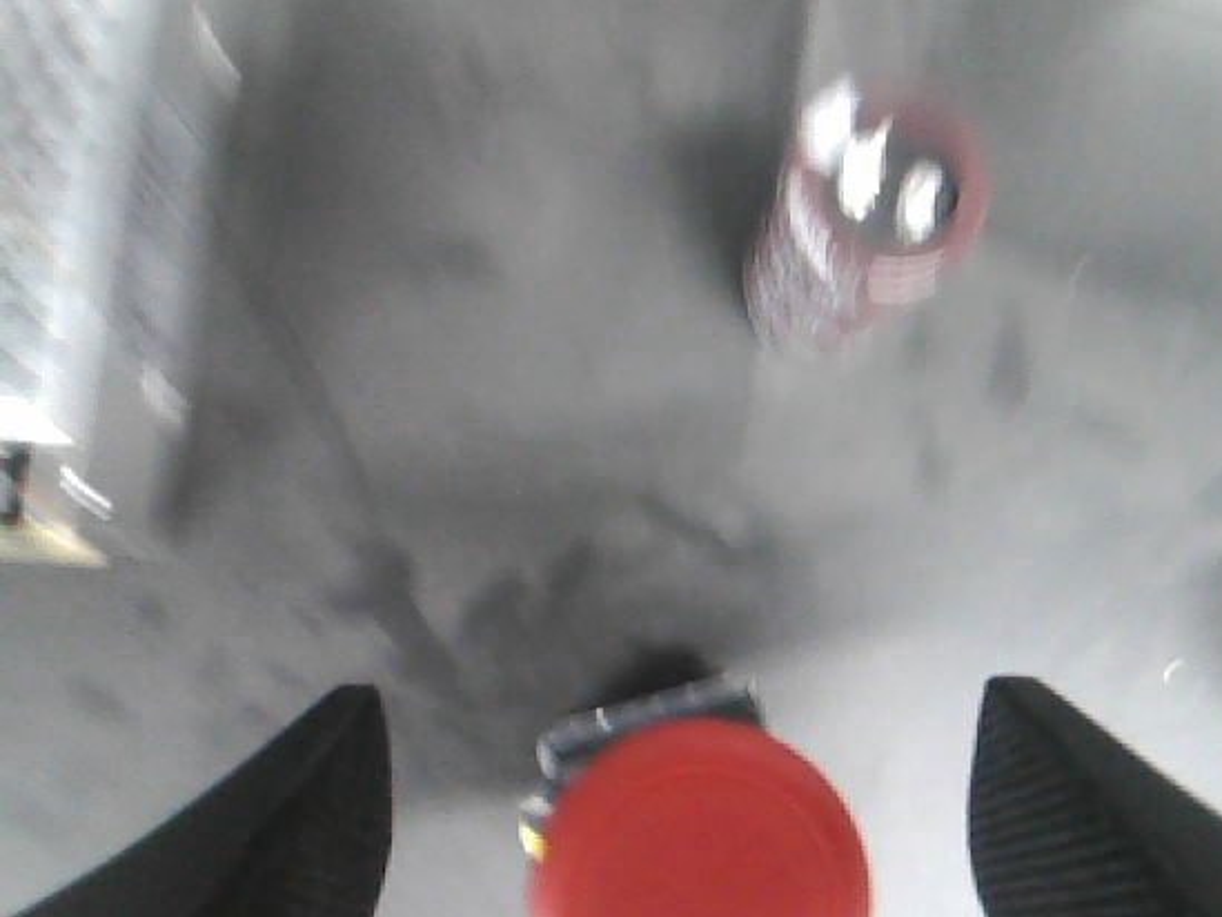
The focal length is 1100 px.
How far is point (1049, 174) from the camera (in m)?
0.225
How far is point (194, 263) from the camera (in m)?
0.210
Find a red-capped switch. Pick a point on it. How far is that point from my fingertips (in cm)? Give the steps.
Where the fingertips would meet: pixel (690, 756), depth ~ 12.0 cm
Red-capped switch: pixel (695, 909), depth ~ 12.9 cm
Ahead = object depth - fingertip depth = 12.9 - 12.0 = 0.9 cm
Right of the fingertips ~ 0.1 cm
Down from the fingertips ~ 2.0 cm
Total distance = sqrt(ahead**2 + right**2 + down**2) = sqrt(0.9**2 + 0.1**2 + 2.0**2) = 2.2 cm
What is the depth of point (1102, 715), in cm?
21.3
